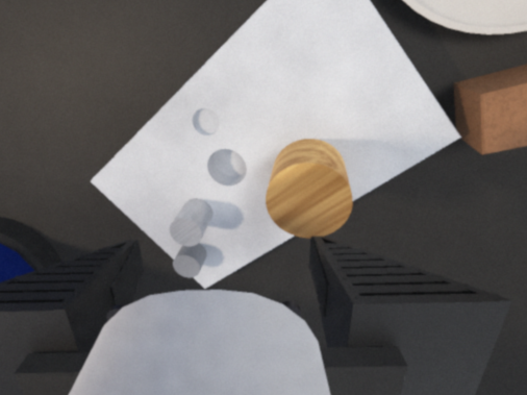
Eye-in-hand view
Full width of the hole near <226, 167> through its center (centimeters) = 2 centimetres
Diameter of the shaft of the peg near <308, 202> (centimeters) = 4 centimetres
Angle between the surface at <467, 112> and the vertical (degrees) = 0 degrees
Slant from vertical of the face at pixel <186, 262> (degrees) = 89 degrees
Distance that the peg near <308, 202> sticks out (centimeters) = 3 centimetres
